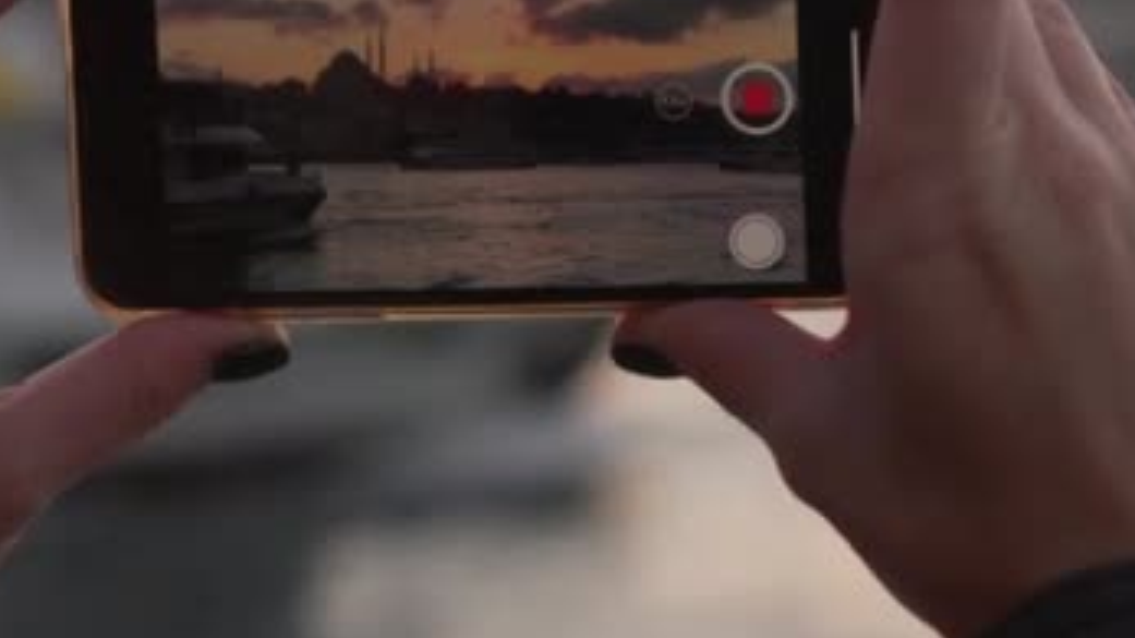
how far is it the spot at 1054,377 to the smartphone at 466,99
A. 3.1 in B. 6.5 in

B

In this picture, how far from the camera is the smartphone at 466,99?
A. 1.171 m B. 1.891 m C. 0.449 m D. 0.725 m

D

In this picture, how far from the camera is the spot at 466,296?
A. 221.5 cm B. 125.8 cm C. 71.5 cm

C

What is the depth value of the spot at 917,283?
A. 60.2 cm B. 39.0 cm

A

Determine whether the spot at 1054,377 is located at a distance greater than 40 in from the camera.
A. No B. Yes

A

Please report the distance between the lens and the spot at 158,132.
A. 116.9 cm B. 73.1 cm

B

